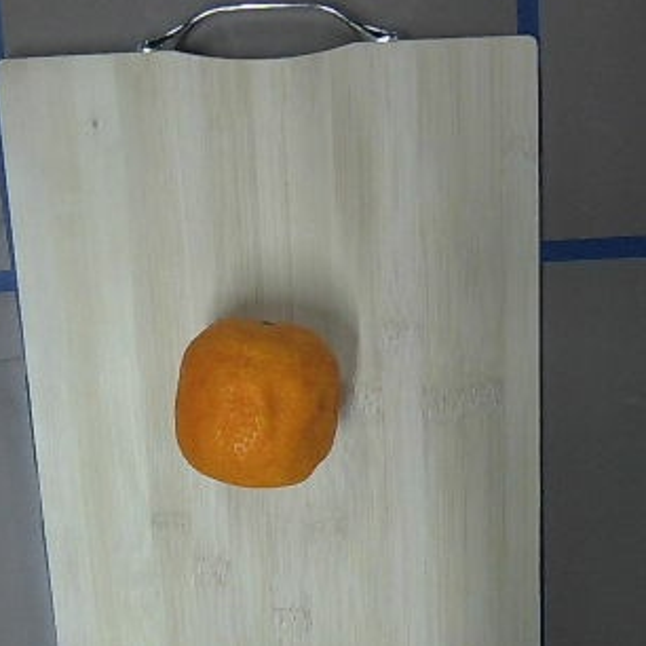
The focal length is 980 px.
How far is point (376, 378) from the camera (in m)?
0.461
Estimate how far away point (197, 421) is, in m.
0.405
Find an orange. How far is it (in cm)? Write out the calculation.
Location: (256, 400)
Edges: (257, 321), (257, 486)
Span in pixels = 486 − 321 = 165 px
Physical span ≈ 7.0 cm
Distance from the camera = focal length × physical span ÷ span in pixels = 980 × 7.0 ÷ 165 = 41.6 cm
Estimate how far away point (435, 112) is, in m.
0.435
